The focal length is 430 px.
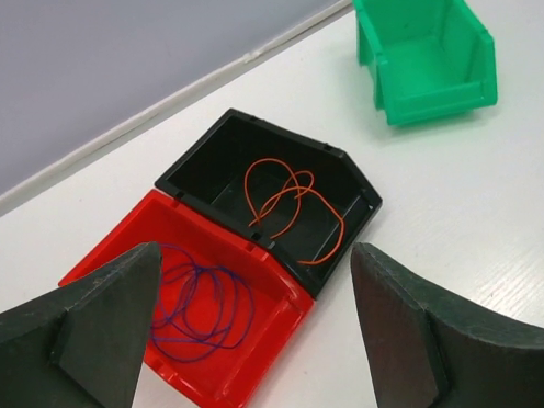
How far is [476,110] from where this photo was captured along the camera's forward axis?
492 mm

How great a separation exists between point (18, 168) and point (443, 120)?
53.5 centimetres

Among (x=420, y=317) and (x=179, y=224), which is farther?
(x=179, y=224)

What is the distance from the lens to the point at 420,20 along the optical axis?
555 millimetres

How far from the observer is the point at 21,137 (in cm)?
53.2

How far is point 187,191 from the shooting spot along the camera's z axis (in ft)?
1.42

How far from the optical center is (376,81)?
47.8 centimetres

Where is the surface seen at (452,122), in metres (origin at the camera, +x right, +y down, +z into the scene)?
(0.206, -0.093, 0.488)

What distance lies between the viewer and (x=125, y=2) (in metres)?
0.50

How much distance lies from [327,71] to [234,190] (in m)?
0.22

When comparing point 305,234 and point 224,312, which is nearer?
point 224,312

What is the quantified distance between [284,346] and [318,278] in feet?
0.20

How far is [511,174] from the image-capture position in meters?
0.43

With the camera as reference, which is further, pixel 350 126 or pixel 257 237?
pixel 350 126

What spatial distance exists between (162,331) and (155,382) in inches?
1.73

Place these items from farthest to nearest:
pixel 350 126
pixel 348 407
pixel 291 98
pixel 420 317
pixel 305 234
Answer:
1. pixel 291 98
2. pixel 350 126
3. pixel 305 234
4. pixel 348 407
5. pixel 420 317

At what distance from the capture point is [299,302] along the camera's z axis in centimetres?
35.2

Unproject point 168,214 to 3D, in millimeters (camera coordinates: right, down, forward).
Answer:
(-97, 10, 402)

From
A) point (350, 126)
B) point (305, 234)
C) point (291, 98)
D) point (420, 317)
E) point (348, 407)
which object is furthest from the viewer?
point (291, 98)

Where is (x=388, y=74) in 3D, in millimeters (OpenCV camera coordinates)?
(124, -138, 455)

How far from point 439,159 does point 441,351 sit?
16.59 inches

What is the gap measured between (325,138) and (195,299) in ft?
0.78

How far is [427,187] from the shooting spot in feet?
1.46
